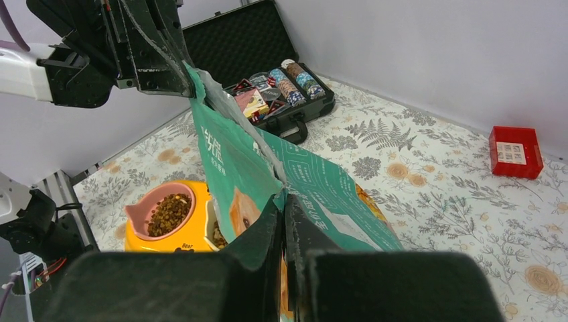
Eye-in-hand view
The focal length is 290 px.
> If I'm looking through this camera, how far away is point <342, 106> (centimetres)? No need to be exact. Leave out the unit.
74
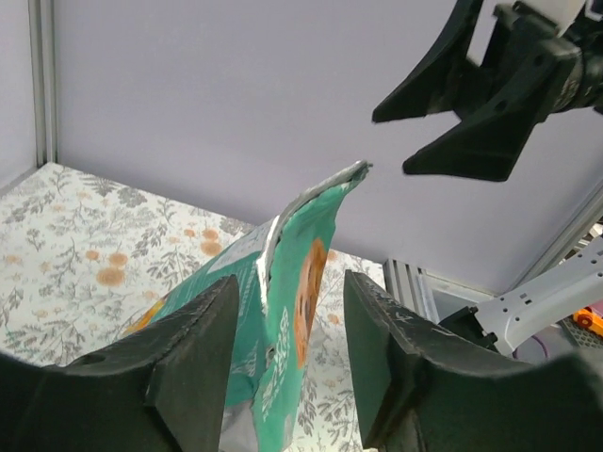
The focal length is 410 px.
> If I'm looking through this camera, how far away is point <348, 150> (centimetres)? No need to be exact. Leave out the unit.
76
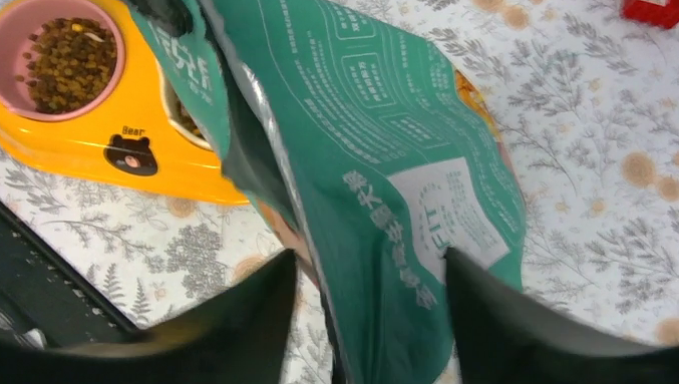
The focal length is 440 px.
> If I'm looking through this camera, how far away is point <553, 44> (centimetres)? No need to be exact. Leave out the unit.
49
